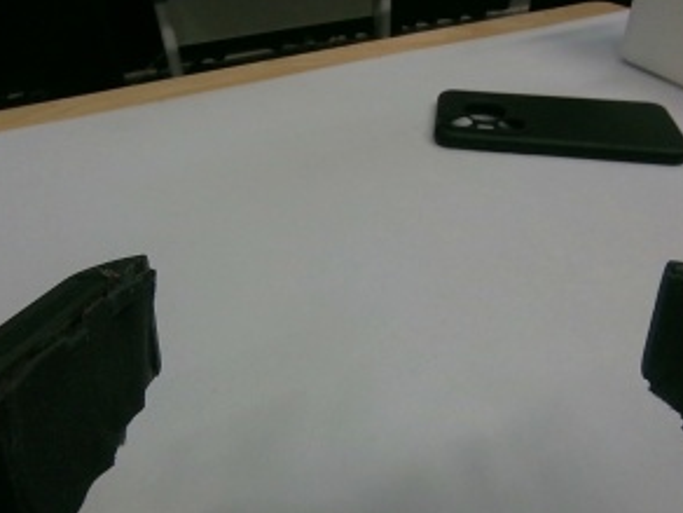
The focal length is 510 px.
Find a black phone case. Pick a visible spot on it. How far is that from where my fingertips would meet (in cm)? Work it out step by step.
Where the fingertips would meet: at (396, 294), depth ≈ 11.4 cm
Black phone case: at (609, 130), depth ≈ 33.8 cm
Ahead = object depth − fingertip depth = 33.8 − 11.4 = 22.4 cm
Right of the fingertips ≈ 16.2 cm
Down from the fingertips ≈ -9.5 cm
Distance = √(ahead² + right² + down²) = √(22.4² + 16.2² + (-9.5)²) = 29.2 cm
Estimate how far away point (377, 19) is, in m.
1.82
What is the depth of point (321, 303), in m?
0.23
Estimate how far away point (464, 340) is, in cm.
21.8
